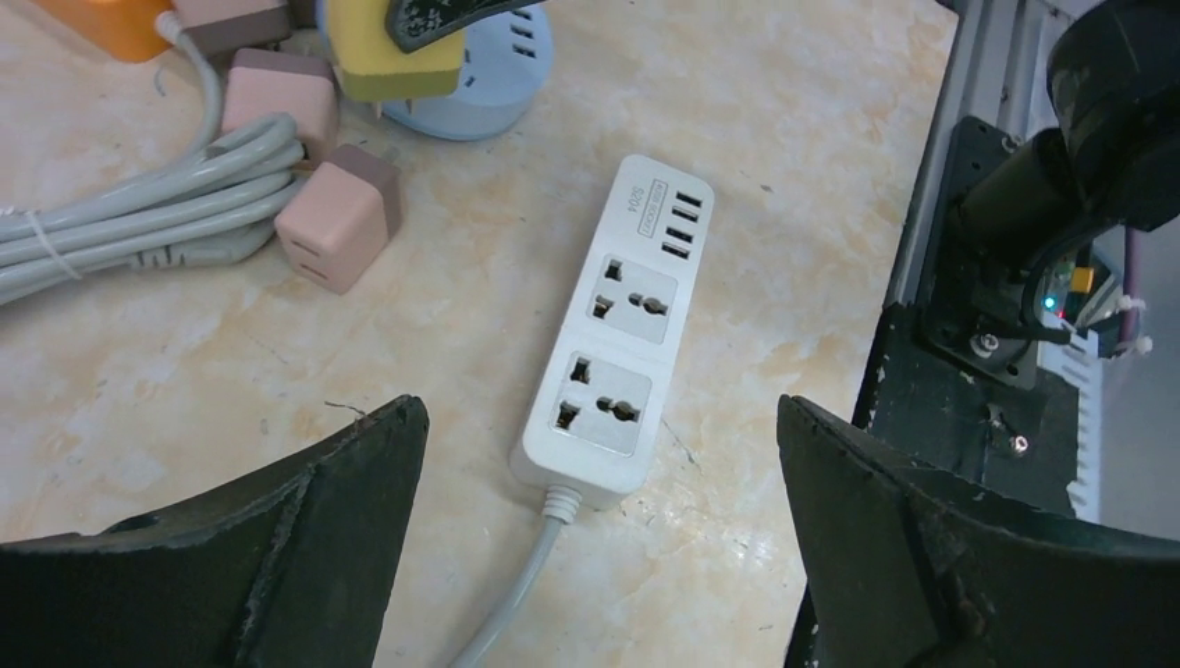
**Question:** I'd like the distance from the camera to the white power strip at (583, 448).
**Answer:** Around 0.219 m

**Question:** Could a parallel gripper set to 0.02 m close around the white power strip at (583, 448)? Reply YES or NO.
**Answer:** NO

